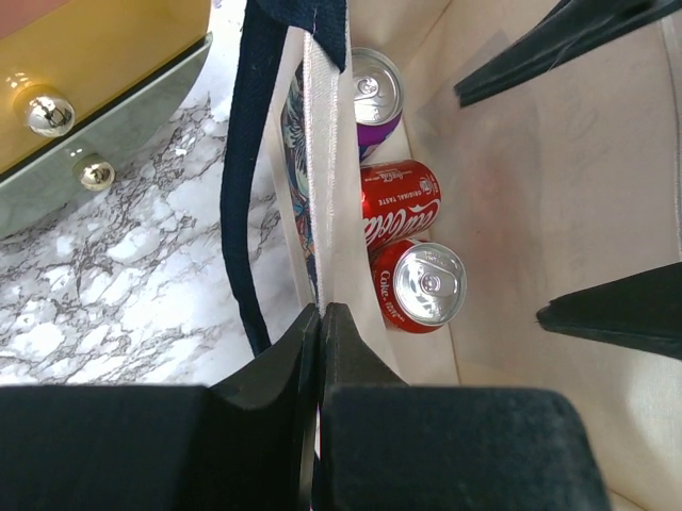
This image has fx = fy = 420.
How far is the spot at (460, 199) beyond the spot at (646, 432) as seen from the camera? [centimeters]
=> Looks like 13.2 cm.
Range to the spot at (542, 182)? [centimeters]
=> Close to 27.4 cm.
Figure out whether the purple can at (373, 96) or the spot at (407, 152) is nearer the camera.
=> Going with the purple can at (373, 96).
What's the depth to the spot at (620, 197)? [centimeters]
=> Estimated at 23.2 cm.
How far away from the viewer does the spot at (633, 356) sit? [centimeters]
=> 21.7 cm, roughly.
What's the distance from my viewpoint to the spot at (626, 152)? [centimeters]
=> Somewhere near 22.9 cm.
